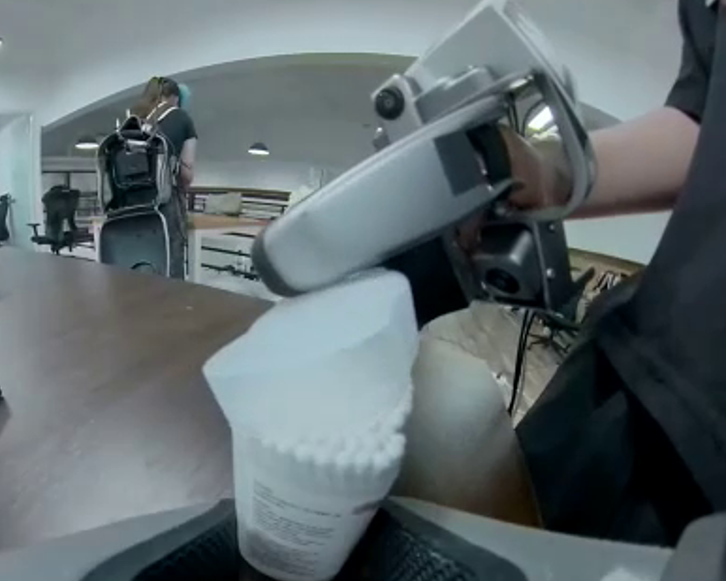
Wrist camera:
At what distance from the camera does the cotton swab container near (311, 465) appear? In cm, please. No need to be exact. ~6 centimeters
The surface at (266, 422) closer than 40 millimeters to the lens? No
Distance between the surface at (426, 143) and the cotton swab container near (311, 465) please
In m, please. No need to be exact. ~0.10 meters
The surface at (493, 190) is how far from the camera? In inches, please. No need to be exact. ~4 inches
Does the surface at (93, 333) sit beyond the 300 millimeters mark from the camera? No
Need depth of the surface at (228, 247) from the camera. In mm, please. ~2773 millimeters
